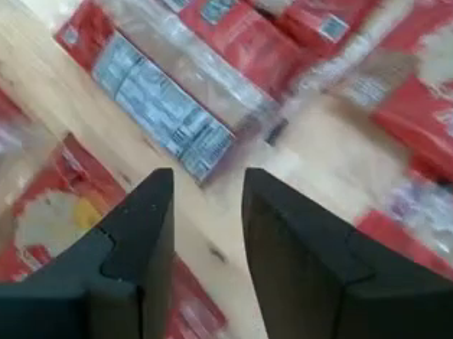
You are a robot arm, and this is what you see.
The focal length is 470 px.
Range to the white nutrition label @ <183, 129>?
0.276 metres
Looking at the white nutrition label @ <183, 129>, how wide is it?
0.034 metres
